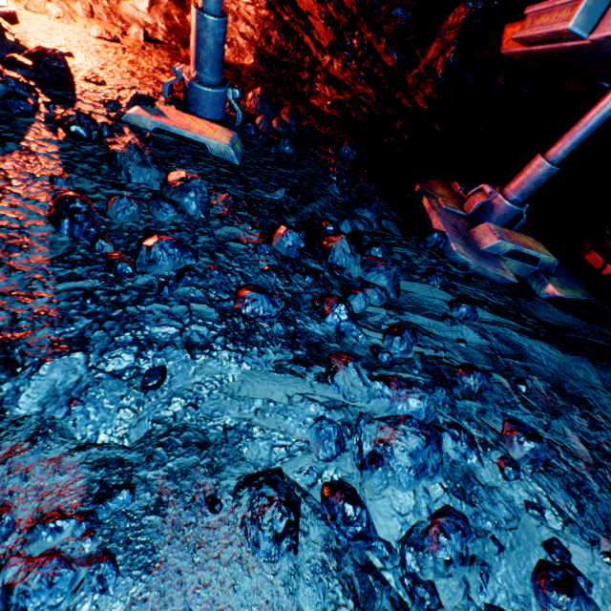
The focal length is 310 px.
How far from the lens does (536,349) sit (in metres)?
2.42

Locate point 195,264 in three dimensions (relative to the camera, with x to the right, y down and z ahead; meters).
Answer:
(-0.60, -0.22, 1.66)

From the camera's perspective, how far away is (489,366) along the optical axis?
2.13 m

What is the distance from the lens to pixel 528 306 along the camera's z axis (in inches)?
114

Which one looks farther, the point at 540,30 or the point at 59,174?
the point at 540,30

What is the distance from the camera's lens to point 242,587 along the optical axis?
94 cm

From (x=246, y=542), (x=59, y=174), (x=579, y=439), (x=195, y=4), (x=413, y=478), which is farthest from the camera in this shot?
(x=195, y=4)

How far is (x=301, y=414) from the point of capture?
4.64ft

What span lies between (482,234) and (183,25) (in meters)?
4.60

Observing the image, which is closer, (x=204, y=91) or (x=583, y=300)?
(x=204, y=91)

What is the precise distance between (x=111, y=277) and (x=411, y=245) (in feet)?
7.88

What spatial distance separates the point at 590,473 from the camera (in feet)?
5.79

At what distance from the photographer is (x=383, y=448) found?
1397mm

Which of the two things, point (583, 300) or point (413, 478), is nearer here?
point (413, 478)

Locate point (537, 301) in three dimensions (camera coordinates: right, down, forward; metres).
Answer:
(2.29, -0.04, 3.02)

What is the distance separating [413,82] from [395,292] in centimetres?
386

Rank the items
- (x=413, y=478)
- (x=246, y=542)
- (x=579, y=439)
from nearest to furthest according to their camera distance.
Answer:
(x=246, y=542), (x=413, y=478), (x=579, y=439)

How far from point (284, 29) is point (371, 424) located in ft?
16.5

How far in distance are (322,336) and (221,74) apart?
2456 millimetres

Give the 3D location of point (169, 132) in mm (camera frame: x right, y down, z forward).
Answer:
(-1046, -1333, 2350)

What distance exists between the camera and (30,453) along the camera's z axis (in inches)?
38.4

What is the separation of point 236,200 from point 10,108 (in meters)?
1.43

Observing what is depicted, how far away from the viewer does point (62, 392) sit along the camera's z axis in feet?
3.62
